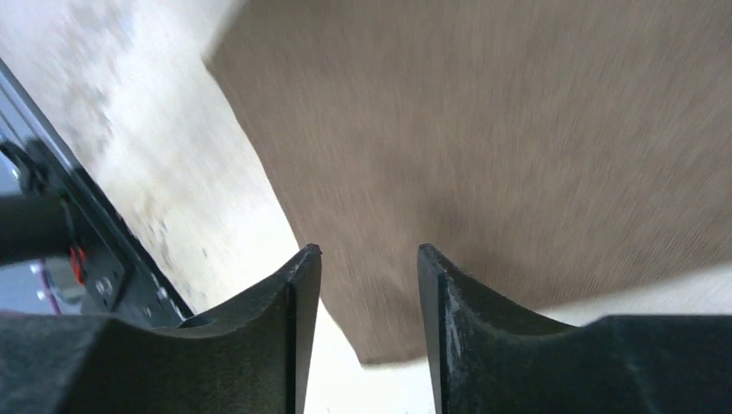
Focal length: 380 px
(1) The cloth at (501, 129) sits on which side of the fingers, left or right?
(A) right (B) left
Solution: (A)
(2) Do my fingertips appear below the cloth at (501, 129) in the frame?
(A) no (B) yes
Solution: (B)
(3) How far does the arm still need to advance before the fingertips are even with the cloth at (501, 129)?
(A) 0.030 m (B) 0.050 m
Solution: (B)
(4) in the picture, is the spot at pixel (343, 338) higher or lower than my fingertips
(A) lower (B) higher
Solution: (A)
